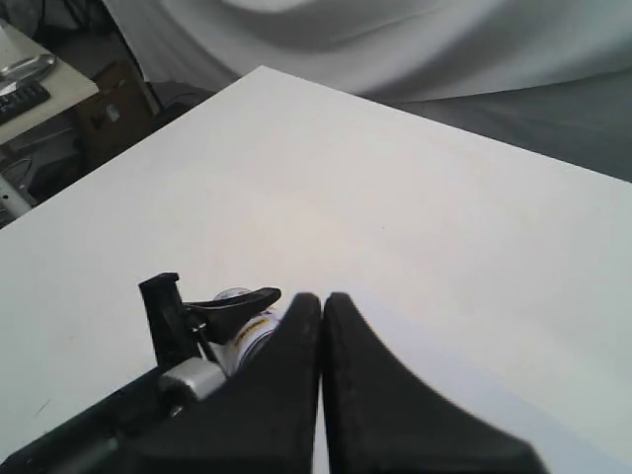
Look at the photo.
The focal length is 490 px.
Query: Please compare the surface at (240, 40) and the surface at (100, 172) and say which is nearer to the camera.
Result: The surface at (100, 172).
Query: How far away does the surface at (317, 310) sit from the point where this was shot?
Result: 10.5 cm.
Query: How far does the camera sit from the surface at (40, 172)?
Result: 239.3 cm.
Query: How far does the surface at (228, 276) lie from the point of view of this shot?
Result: 61.7 cm.
